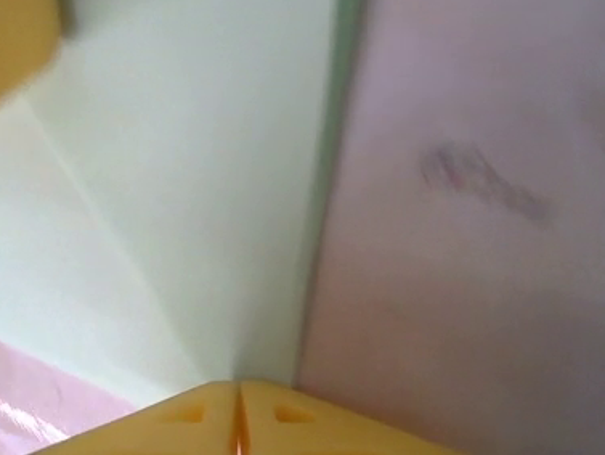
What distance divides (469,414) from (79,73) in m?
0.066

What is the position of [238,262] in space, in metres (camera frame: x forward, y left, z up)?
(0.084, 0.009, -0.005)

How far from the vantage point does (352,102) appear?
6.8 cm

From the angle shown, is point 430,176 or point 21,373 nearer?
point 430,176

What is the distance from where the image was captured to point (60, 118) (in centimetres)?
8.7

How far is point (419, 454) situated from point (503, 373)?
0.013 metres

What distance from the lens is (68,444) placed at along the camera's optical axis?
71 mm

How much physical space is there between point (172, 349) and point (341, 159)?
0.145 feet

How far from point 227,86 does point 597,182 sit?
0.132 feet

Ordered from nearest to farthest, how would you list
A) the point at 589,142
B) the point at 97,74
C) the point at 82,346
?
1. the point at 589,142
2. the point at 97,74
3. the point at 82,346

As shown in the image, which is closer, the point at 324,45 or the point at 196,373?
the point at 324,45

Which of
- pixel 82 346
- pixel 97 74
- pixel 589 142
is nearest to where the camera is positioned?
pixel 589 142

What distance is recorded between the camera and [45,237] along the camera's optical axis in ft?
0.326

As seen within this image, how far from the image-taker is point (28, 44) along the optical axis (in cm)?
7.1

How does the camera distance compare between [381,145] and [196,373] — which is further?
[196,373]

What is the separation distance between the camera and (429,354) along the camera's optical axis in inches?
3.07

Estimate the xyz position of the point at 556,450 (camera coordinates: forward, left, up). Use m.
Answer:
(0.076, -0.028, -0.025)

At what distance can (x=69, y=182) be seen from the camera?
92mm

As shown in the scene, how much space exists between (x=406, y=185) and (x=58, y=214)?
5.6 centimetres

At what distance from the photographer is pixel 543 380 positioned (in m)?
0.073

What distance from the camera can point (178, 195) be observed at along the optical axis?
0.084 metres

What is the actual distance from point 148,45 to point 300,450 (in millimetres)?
51

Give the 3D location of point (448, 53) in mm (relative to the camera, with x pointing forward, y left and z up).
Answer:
(62, -14, 17)
